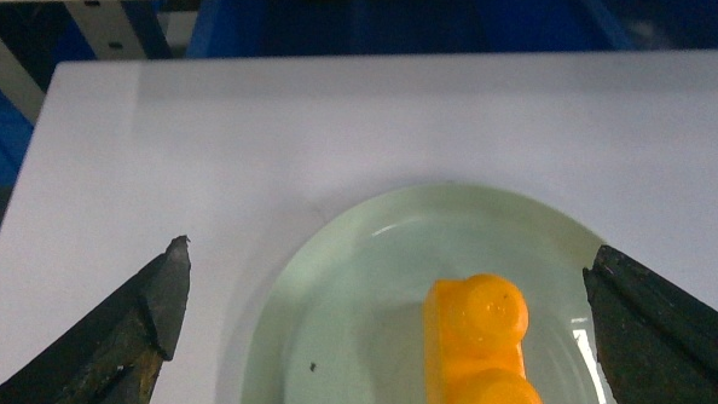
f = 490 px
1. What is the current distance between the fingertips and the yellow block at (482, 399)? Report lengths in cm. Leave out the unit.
8.7
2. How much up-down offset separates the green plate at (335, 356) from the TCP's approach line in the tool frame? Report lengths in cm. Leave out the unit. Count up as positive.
-11.0
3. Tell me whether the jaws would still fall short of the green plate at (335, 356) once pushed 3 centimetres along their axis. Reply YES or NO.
YES
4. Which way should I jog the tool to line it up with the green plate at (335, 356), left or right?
left
